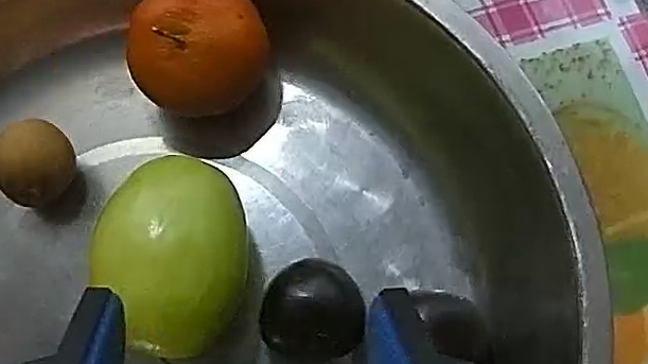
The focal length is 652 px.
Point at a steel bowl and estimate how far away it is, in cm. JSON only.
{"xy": [552, 153], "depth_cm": 14.4}
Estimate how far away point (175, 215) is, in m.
0.149
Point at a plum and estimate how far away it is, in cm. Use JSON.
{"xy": [314, 307], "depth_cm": 15.1}
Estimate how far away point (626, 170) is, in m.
0.171
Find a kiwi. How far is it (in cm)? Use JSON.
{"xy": [33, 160], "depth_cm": 17.7}
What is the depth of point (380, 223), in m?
0.176
